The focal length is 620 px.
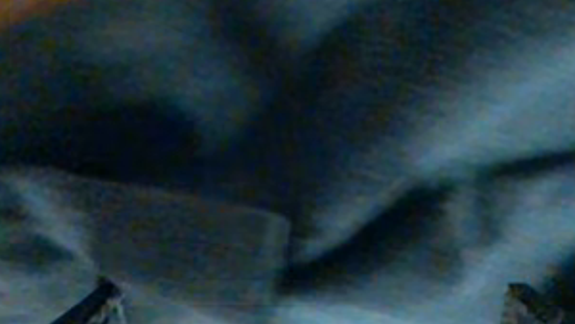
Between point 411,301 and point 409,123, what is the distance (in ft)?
0.118

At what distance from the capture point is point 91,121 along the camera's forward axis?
0.349 ft

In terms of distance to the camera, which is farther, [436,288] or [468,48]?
[436,288]

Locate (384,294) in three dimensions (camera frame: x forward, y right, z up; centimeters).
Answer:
(11.5, 1.8, -2.4)

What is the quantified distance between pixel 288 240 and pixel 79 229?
3.5 cm

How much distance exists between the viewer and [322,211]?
0.109 metres

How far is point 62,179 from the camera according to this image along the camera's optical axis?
0.106 meters

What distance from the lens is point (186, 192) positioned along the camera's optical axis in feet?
0.365

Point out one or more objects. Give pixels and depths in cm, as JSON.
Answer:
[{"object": "wrinkled cloth", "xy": [470, 100], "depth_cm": 9.7}]

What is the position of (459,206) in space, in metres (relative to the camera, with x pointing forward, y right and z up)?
(0.112, 0.031, -0.008)

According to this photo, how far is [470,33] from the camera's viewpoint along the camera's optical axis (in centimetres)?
9.4

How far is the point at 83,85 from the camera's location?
103 millimetres

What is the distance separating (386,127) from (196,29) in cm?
3.4

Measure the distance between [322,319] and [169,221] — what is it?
0.035m

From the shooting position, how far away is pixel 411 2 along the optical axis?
3.72 inches

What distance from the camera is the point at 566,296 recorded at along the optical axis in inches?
5.02
